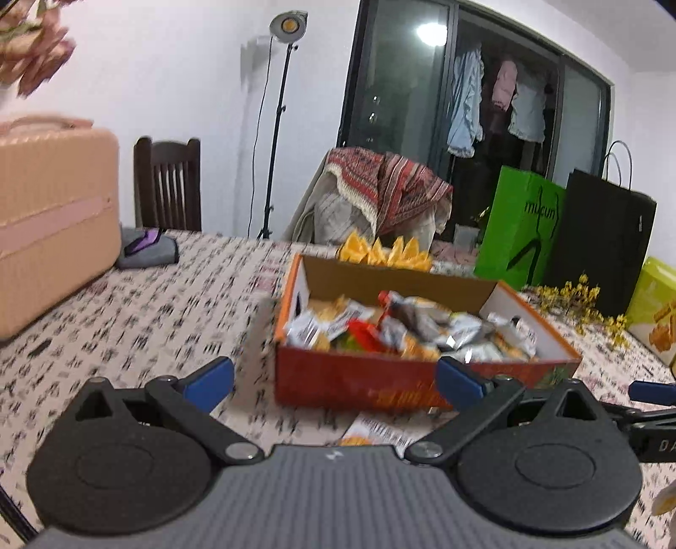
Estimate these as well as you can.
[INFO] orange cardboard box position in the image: (359,380)
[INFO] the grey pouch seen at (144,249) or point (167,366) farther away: The grey pouch seen at (144,249).
